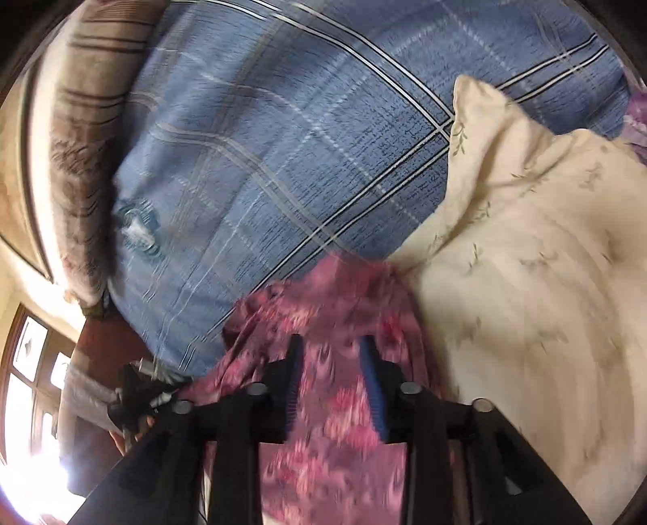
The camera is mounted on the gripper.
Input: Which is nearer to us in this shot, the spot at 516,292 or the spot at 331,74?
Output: the spot at 516,292
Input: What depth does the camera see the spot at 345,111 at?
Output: ~170mm
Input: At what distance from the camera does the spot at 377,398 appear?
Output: ~82mm
